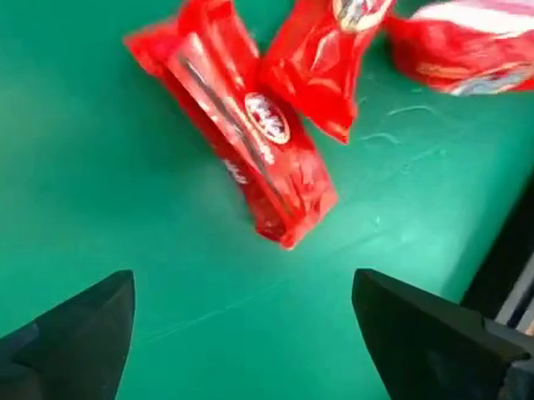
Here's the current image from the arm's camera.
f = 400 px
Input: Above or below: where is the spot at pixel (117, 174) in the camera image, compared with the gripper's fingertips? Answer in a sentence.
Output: The spot at pixel (117, 174) appears above the gripper's fingertips in the camera image.
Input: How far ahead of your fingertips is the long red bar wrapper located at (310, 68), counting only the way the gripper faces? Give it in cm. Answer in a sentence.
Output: The approach-axis offset between the TCP and the long red bar wrapper located at (310, 68) is 4.1 centimeters.
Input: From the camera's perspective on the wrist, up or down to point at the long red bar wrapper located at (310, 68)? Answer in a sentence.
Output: To aim directly at the long red bar wrapper located at (310, 68), the end effector must shift, in its own camera frame, up.
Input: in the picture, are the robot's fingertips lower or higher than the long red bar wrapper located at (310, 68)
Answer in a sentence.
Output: The robot's fingertips are lower in the picture.
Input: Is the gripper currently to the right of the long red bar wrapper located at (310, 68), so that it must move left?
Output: No
